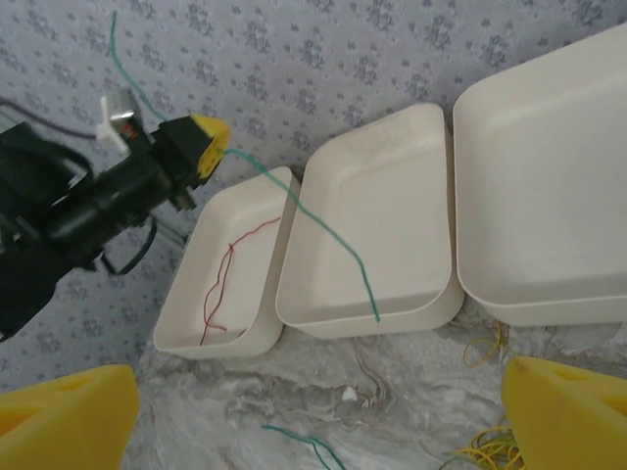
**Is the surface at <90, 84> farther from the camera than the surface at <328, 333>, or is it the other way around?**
surface at <90, 84>

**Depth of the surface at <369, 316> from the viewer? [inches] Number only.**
17.5

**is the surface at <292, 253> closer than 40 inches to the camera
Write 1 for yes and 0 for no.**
1

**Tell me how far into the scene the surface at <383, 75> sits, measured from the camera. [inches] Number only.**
23.5

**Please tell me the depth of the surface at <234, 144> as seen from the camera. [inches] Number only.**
29.7

